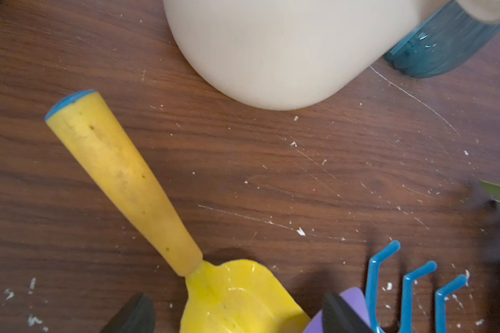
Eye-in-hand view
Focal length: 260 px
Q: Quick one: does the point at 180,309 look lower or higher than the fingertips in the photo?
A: lower
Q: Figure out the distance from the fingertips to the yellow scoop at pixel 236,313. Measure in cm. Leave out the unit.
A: 7.5
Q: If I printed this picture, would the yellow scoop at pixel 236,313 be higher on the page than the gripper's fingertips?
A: no
